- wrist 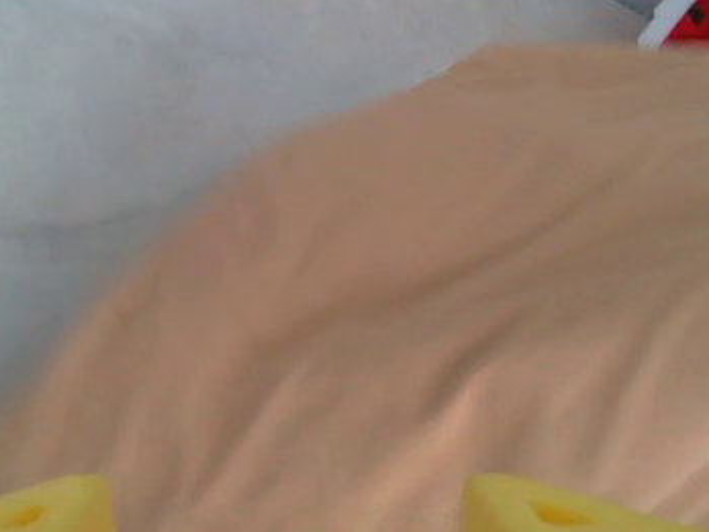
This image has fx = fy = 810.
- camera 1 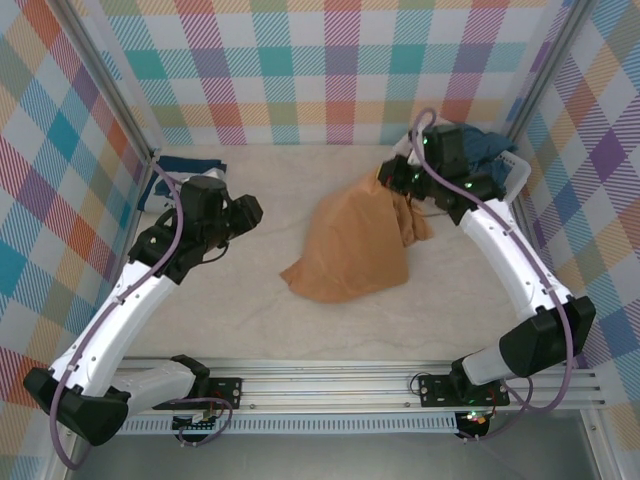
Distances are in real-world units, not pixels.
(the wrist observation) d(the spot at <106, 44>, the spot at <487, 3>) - 0.31 meters.
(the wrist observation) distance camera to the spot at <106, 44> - 0.41 meters.
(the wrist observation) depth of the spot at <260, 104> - 0.46 meters.
